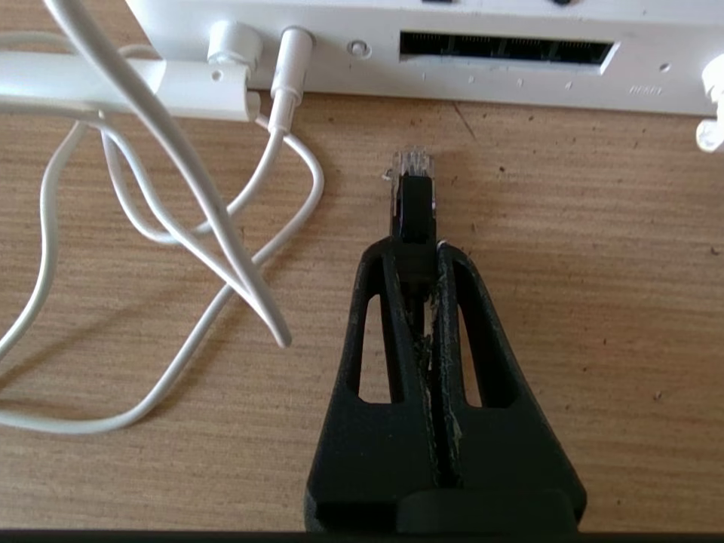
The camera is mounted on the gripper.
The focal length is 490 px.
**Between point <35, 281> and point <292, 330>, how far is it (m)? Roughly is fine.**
0.08 m

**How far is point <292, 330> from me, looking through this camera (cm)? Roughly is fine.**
14 cm

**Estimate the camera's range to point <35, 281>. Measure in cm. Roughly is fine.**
15 cm

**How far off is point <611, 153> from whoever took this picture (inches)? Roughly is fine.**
6 in

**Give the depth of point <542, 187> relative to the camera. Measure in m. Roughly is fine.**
0.15 m

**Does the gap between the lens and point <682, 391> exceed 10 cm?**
Yep

